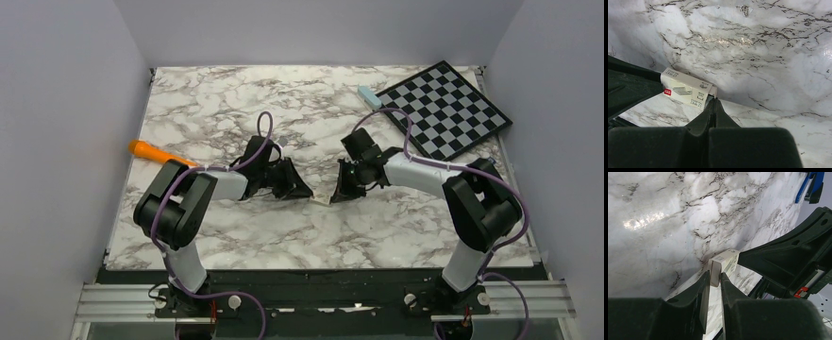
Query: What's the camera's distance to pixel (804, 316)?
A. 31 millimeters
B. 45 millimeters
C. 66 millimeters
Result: A. 31 millimeters
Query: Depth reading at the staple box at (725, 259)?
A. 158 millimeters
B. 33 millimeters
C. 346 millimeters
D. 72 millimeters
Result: A. 158 millimeters
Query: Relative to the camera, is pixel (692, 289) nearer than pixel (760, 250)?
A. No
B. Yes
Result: B. Yes
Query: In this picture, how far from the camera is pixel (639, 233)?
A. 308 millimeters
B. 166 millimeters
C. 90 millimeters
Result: C. 90 millimeters
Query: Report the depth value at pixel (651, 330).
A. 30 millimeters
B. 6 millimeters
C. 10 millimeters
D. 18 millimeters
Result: A. 30 millimeters
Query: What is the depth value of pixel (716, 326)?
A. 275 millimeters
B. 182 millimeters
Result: A. 275 millimeters
